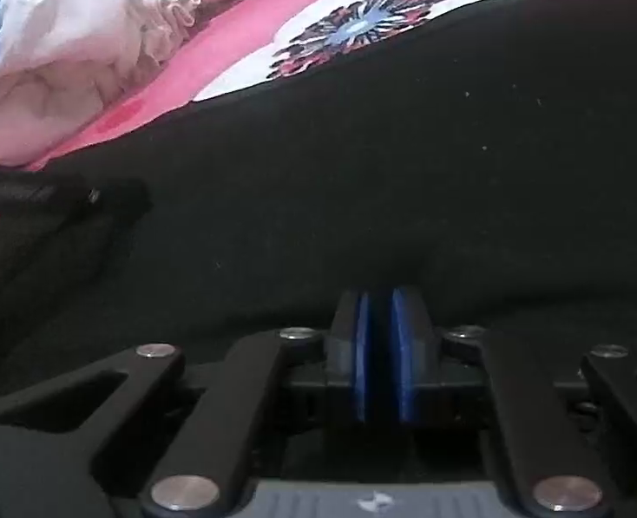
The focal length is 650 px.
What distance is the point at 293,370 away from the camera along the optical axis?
3.80 inches

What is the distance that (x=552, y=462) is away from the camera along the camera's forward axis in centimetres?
6.3

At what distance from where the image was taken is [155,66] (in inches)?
24.33

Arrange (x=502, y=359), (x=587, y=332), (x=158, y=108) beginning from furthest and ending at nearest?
(x=158, y=108), (x=587, y=332), (x=502, y=359)

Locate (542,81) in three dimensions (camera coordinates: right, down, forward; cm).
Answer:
(8.2, -6.3, 22.2)

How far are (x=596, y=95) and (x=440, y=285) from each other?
98 mm

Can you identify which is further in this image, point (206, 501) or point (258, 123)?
point (258, 123)

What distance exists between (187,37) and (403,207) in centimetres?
53.2

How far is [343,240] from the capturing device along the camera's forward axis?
0.642ft

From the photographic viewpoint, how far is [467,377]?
0.092 m

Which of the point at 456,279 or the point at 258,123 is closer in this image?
the point at 456,279

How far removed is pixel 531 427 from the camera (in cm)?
6.9

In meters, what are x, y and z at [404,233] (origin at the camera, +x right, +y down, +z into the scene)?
(0.024, -0.007, 0.184)

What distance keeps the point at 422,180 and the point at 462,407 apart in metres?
0.132

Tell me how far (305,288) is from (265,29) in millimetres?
404

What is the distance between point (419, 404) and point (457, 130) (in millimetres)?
153

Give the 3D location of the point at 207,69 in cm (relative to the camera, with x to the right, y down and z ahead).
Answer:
(-9.3, -15.4, 51.9)

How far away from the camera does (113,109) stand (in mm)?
566

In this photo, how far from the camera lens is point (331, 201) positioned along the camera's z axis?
22.4cm

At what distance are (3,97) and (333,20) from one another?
323 mm

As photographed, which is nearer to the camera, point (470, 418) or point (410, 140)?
point (470, 418)

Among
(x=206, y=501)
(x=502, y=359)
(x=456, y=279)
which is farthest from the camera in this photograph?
(x=456, y=279)

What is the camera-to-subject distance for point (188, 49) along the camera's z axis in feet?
2.033
